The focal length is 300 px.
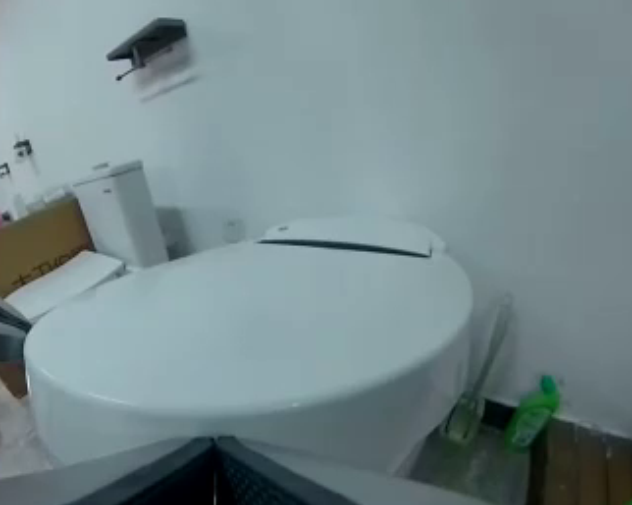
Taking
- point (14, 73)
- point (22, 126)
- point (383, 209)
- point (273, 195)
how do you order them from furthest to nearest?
point (22, 126)
point (14, 73)
point (273, 195)
point (383, 209)

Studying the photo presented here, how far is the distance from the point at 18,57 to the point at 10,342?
7.658 ft

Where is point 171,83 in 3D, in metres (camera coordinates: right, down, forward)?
(-0.403, -0.536, 0.792)

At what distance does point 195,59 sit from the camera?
0.733m

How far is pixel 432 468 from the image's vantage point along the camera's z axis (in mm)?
621

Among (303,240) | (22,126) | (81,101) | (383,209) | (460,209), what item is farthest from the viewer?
(22,126)

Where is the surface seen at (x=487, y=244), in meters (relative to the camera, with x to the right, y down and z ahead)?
(0.347, -0.022, 0.606)

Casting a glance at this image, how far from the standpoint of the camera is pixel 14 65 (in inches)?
47.20

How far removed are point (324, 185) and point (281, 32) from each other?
36.5 cm

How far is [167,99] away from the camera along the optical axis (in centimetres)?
82.3

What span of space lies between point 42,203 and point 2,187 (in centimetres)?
312.5

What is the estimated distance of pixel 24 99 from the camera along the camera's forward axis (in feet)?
4.215

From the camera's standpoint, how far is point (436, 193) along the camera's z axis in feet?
2.035

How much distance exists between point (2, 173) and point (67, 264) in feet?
9.114

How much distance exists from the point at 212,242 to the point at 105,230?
385mm

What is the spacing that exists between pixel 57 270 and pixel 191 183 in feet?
1.941

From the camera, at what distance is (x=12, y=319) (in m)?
0.135

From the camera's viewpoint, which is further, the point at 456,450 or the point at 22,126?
the point at 22,126

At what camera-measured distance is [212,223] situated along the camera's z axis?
94.0 centimetres

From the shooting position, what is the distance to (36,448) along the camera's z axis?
0.519 meters

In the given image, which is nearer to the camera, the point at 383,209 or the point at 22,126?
the point at 383,209

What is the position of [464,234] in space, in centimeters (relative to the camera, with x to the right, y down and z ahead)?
(30.2, -4.0, 62.0)

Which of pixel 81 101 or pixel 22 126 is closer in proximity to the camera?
pixel 81 101
